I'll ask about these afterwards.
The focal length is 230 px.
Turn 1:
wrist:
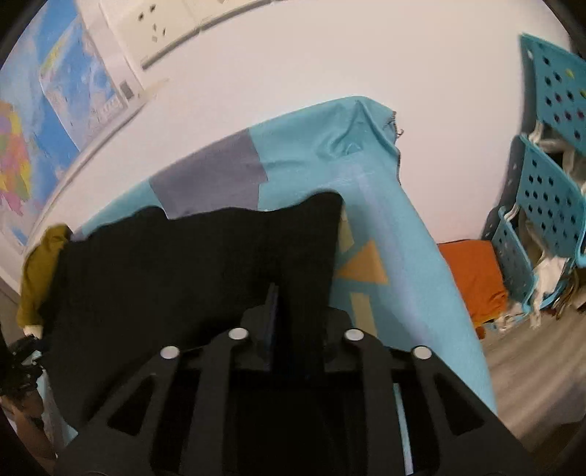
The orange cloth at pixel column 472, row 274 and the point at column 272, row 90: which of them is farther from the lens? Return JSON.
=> {"result": "orange cloth at pixel column 472, row 274"}
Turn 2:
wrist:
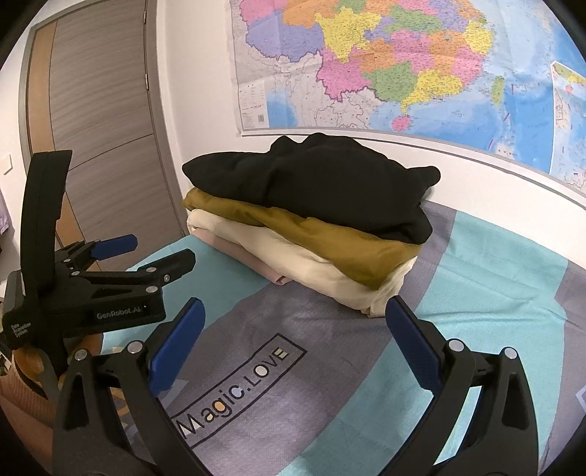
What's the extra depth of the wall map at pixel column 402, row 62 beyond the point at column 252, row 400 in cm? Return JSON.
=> {"result_cm": 9.7}
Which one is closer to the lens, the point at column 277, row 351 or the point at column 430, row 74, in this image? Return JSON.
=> {"result": "point at column 277, row 351"}
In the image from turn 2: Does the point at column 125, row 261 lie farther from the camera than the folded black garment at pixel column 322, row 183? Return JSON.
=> {"result": true}
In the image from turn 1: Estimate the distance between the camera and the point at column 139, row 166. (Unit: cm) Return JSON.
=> {"result_cm": 27.9}
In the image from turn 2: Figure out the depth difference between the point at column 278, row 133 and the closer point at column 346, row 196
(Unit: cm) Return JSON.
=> {"result_cm": 32.5}
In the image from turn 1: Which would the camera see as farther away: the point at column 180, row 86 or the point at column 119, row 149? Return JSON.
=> {"result": "point at column 119, row 149"}
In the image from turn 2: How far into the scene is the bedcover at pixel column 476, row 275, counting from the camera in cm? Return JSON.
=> {"result_cm": 24.1}
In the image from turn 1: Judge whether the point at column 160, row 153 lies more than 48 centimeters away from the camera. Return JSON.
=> {"result": false}
